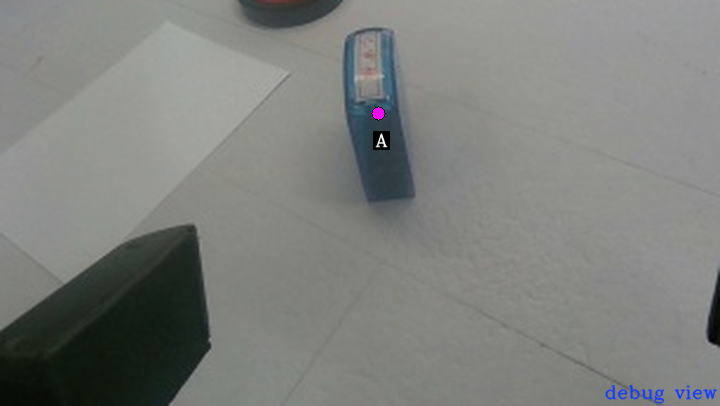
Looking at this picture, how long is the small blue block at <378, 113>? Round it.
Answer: 7 cm
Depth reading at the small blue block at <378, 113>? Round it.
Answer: 18 cm
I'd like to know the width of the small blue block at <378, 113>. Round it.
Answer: 2 cm
